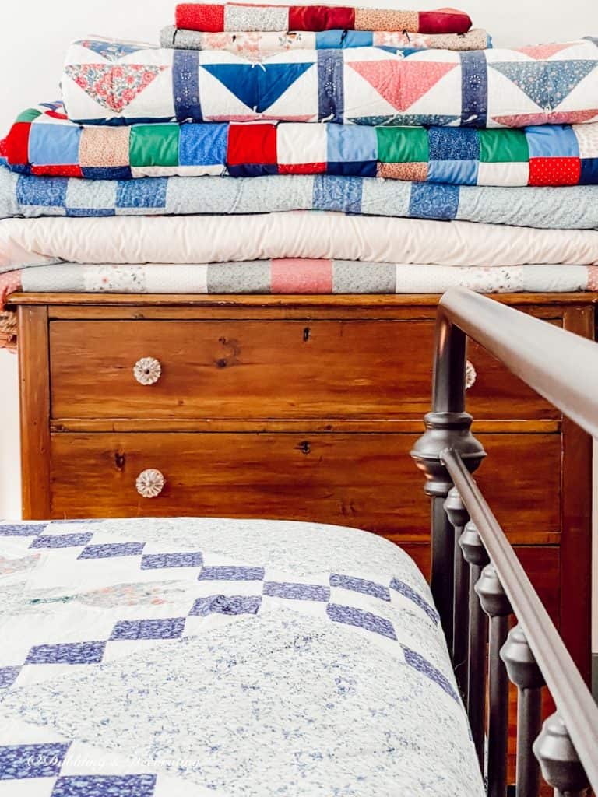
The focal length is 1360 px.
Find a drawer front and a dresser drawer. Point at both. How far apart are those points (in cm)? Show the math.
Drawer front: pixel (294, 480), depth ~ 230.7 cm
Dresser drawer: pixel (265, 372), depth ~ 229.7 cm
Offset in the image plane ~ 19.0 cm
Depth offset = 230.7 - 229.7 = 1.0 cm
Distance = sqrt(offset in the image plane**2 + depth offset**2) = sqrt(19.0**2 + 1.0**2) = 19.0 cm
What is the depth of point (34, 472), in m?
2.302
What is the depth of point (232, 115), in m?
2.302
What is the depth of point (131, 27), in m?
2.716
